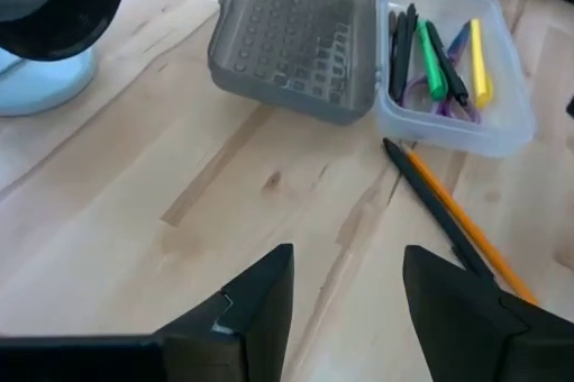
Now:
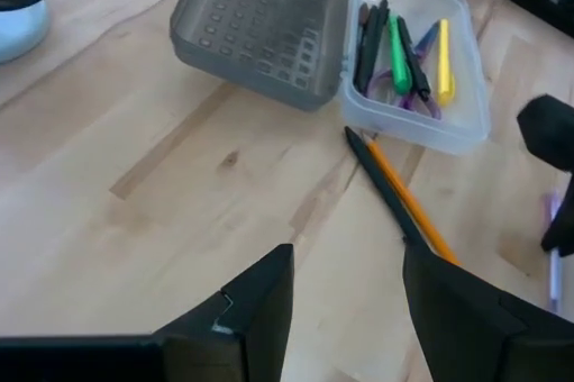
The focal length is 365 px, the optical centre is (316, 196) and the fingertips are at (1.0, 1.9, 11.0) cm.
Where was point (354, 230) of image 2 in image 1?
[401, 243]
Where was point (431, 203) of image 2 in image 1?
[478, 210]
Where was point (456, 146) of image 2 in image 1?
[499, 149]
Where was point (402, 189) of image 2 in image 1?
[447, 197]
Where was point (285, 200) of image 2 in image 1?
[330, 217]
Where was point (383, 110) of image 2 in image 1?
[421, 119]
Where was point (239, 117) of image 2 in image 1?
[279, 136]
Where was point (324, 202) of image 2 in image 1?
[368, 217]
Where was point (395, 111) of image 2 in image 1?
[433, 119]
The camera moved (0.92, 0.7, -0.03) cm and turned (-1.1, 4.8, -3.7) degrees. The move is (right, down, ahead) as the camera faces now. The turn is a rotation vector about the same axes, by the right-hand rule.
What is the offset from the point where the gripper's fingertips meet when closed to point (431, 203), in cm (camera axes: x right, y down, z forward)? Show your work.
Same point in image 1: (478, 210)
Lens distortion: small
Corrected for the turn = (478, 210) rotated by (1.1, -4.8, 3.7) degrees = (442, 212)
Disparity in x = 442 − 431 = 11 px
Pixels from centre = 442 − 316 = 126 px
Depth = (focal length × move right − pixels from centre × move ahead) ÷ disparity = (365 × 0.92 − 126 × (-0.03)) ÷ 11 = (335.8 − (-3.78)) ÷ 11 = 339.58 ÷ 11 = 30.9 cm
Right of the camera = (x − centre x) × depth ÷ focal length = (431 − 316) × 30.9 ÷ 365 = 9.7 cm
Down from the camera = (y − centre y) × depth ÷ focal length = (203 − 196) × 30.9 ÷ 365 = 0.6 cm
From the fingertips = (right, down, depth) − fingertips = (9.7, 0.6, 30.9) − (1.0, 1.9, 11.0) = (8.7, -1.3, 19.9) cm
Between the fingers? no
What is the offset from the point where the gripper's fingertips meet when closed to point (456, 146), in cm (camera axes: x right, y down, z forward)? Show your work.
Same point in image 1: (499, 149)
Lens distortion: small
Corrected for the turn = (499, 149) rotated by (1.1, -4.8, 3.7) degrees = (465, 154)
Disparity in x = 465 − 456 = 9 px, too small to triangulate
Depth ≈ 31.9 cm
Right of the camera = (x − centre x) × depth ÷ focal length = (456 − 316) × 31.9 ÷ 365 = 12.2 cm
Down from the camera = (y − centre y) × depth ÷ focal length = (146 − 196) × 31.9 ÷ 365 = -4.4 cm
From the fingertips = (right, down, depth) − fingertips = (12.2, -4.4, 31.9) − (1.0, 1.9, 11.0) = (11.2, -6.3, 20.9) cm
Between the fingers? no
